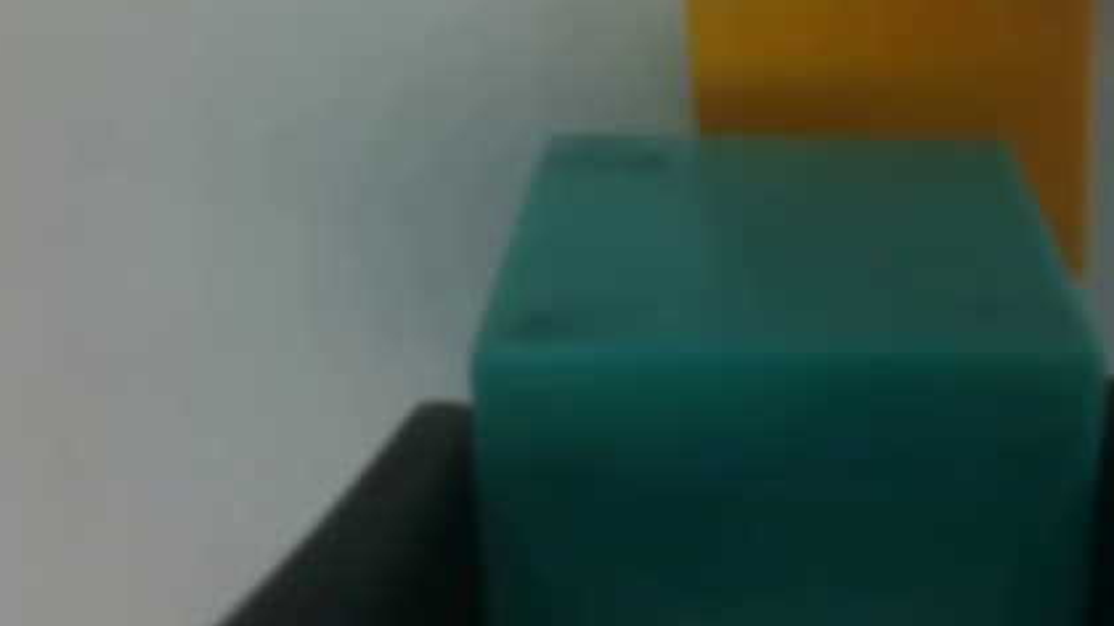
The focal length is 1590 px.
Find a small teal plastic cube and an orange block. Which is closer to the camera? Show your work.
Small teal plastic cube: at (791, 375), depth ≈ 12.2 cm
Orange block: at (879, 30), depth ≈ 15.8 cm
Comparison: 12.2 < 15.8
Closer to the camera: small teal plastic cube
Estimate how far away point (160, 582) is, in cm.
10.7
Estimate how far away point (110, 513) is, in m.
0.10
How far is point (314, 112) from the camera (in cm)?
19.3
